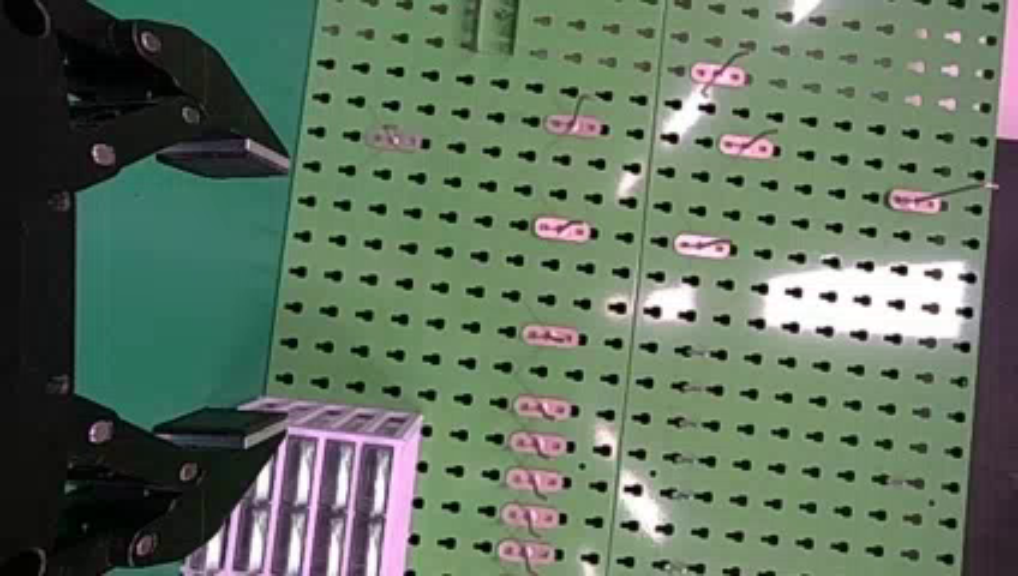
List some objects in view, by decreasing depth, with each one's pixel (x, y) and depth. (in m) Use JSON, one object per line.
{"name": "pink pegboard hook", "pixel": [728, 73], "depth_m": 0.740}
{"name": "pink pegboard hook", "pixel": [759, 147], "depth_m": 0.735}
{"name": "pink pegboard hook", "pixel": [906, 200], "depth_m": 0.734}
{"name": "pink pegboard hook", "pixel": [563, 126], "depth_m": 0.732}
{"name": "pink pegboard hook", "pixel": [687, 243], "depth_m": 0.729}
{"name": "pink pegboard hook", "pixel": [387, 138], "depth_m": 0.728}
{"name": "pink pegboard hook", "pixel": [546, 226], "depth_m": 0.728}
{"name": "green pegboard", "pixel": [649, 294], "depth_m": 0.726}
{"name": "pink pegboard hook", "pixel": [536, 334], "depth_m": 0.723}
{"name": "pink pegboard hook", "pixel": [536, 406], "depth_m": 0.718}
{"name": "pink pegboard hook", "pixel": [531, 442], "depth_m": 0.717}
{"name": "pink pegboard hook", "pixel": [543, 483], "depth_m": 0.714}
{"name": "pink pegboard hook", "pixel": [529, 517], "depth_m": 0.714}
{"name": "pink pegboard hook", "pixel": [534, 555], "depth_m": 0.711}

